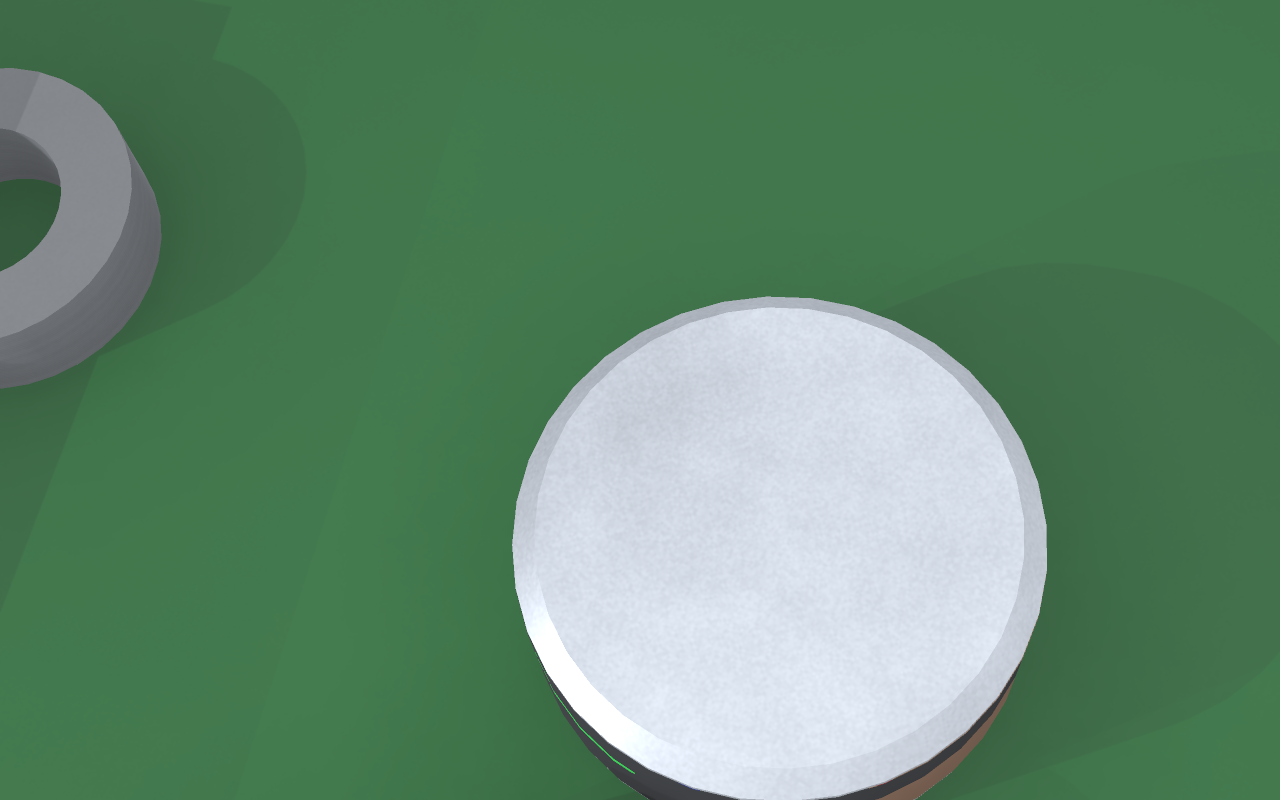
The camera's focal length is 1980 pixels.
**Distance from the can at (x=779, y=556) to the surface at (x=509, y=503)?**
Just about 6.3 centimeters.

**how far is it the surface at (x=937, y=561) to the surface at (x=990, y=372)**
Just about 6.1 centimeters.

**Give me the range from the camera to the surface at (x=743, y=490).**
The camera is 31.4 centimeters from the surface at (x=743, y=490).

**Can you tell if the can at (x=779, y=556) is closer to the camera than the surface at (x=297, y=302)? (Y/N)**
Y

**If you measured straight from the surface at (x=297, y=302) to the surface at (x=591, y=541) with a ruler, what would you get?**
They're about 9.2 centimeters apart.

